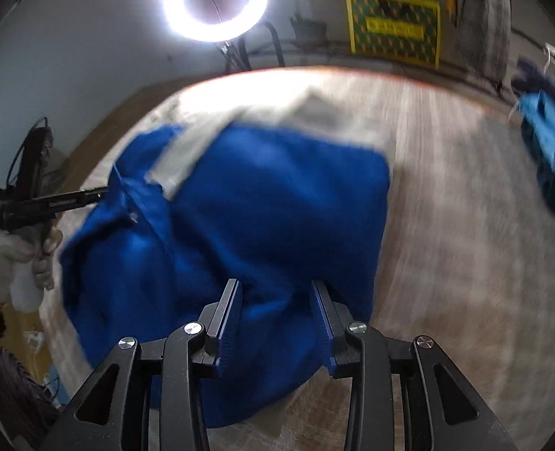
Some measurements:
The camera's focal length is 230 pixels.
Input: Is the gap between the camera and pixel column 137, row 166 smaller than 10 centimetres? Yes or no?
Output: no
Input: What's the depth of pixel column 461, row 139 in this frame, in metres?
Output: 0.208 metres
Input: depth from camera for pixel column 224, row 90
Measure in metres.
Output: 0.368 metres
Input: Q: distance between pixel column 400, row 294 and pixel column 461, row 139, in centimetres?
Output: 23.1 centimetres
